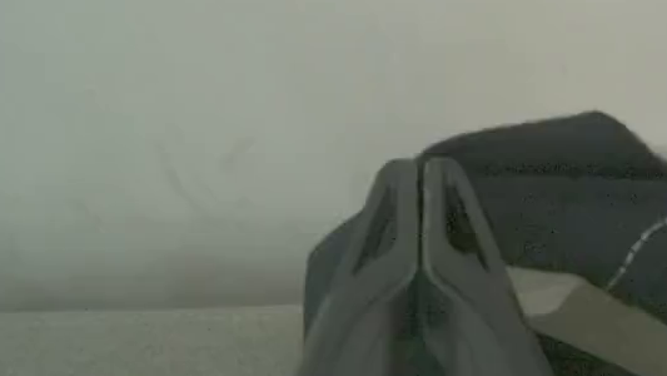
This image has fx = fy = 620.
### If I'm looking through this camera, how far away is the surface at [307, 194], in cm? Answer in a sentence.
That's 38.1 centimetres.

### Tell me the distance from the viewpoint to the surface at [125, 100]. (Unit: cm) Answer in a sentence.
The surface at [125, 100] sits about 34.2 centimetres away.

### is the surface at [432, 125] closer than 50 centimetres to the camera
Yes.

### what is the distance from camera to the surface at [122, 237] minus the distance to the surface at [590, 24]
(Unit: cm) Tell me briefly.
17.3 centimetres.

